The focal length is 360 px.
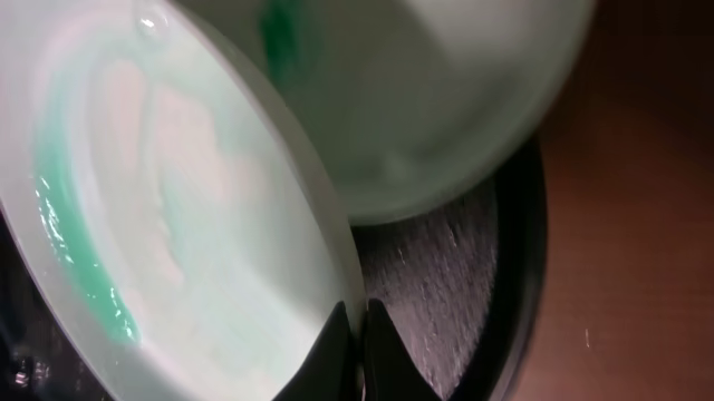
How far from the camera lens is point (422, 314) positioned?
17.7 centimetres

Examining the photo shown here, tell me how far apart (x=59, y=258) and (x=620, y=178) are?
9.25 inches

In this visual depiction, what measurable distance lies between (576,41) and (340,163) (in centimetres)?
11.6

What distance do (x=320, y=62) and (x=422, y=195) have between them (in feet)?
0.259

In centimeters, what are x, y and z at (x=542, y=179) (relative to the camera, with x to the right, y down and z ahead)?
(8.5, -0.9, 16.2)

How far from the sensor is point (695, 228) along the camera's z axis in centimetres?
15.2

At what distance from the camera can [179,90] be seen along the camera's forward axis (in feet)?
0.309

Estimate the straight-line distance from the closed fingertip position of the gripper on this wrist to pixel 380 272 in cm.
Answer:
8.7

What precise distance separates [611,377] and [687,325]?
3.8cm

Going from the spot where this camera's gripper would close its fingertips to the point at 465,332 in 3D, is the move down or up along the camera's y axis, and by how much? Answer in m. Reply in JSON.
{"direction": "down", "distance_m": 0.029}

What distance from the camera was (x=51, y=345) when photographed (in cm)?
23.6

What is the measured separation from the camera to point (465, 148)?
0.162 meters

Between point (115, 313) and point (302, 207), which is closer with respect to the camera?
point (302, 207)

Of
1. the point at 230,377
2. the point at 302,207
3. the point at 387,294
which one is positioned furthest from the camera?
the point at 387,294

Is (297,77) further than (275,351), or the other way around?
(297,77)

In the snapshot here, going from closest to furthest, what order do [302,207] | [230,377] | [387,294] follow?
[302,207] < [230,377] < [387,294]

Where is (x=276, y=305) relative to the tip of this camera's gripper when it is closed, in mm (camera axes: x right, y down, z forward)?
(-23, -2, 15)

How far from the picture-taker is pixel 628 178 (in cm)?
15.5

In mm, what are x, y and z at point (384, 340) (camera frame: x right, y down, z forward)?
(6, 28, 71)

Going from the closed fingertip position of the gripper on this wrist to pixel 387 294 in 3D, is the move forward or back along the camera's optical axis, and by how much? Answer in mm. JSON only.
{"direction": "forward", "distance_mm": 85}

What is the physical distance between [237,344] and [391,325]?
0.233 feet

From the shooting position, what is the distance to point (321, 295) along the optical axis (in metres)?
0.100

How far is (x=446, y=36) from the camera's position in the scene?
160 mm

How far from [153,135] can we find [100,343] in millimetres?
102

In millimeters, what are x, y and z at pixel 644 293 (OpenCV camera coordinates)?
(128, 42, 158)

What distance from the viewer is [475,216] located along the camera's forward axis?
167 millimetres
